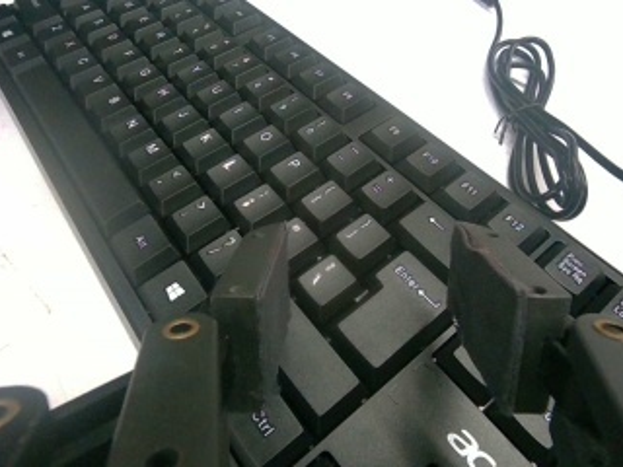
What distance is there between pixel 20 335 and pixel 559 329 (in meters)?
0.159

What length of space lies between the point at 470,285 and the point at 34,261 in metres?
0.156

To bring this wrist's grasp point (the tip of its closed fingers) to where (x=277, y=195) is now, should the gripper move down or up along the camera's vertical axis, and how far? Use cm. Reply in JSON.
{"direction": "up", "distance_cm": 2.2}

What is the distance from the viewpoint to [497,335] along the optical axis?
0.241 feet

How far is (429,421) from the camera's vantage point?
10.8cm

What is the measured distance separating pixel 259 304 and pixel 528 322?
45 millimetres

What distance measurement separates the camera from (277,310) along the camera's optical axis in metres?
0.086

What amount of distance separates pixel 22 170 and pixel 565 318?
0.212 meters

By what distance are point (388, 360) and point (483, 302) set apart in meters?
0.043

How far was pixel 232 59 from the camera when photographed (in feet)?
0.648

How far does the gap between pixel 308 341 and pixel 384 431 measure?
30 millimetres

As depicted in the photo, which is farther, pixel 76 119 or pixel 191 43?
pixel 191 43

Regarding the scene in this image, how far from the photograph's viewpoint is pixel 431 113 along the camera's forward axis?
7.90 inches

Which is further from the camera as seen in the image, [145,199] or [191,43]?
[191,43]

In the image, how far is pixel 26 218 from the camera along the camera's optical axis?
0.571 feet

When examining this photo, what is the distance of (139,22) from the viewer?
218 mm

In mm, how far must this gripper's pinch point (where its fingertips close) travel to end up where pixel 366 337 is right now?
21

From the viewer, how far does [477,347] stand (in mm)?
82

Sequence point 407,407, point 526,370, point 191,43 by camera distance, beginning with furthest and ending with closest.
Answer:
point 191,43, point 407,407, point 526,370

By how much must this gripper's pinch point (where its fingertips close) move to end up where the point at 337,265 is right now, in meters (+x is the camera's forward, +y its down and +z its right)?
(0.019, 0.002, -0.006)

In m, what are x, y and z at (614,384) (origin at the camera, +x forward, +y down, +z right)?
(0.052, 0.019, 0.039)

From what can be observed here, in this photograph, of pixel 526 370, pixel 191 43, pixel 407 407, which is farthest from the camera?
pixel 191 43

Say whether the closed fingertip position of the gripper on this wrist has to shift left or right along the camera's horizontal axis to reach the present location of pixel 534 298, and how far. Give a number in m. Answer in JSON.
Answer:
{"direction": "right", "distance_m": 0.021}

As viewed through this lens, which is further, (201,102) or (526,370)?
(201,102)

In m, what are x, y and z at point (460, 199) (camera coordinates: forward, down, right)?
(0.141, -0.012, 0.051)

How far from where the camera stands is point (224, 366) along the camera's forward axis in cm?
7.1

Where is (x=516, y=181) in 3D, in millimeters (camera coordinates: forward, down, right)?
(170, -21, 85)
